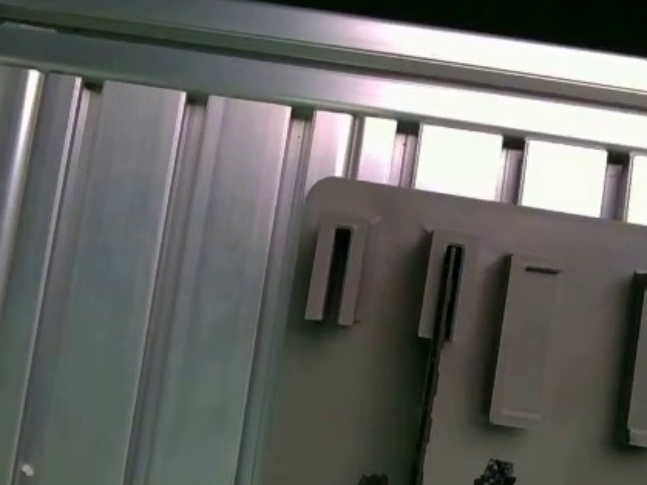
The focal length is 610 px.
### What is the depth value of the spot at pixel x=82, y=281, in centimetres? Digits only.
23.3

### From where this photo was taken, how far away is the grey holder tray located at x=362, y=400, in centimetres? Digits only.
21.7

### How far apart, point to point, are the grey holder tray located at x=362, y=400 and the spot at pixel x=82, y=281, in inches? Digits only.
4.3

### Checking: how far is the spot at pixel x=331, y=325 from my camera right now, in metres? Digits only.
0.219

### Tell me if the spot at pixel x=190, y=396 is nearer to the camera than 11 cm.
no

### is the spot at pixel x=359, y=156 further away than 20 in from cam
no

